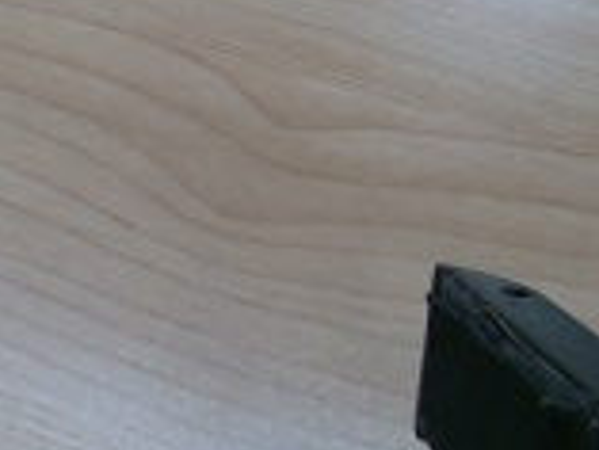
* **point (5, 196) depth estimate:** 153 millimeters
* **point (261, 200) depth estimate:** 160 millimeters
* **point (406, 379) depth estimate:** 144 millimeters
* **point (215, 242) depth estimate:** 154 millimeters
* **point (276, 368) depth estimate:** 141 millimeters
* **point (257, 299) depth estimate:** 148 millimeters
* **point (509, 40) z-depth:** 192 millimeters
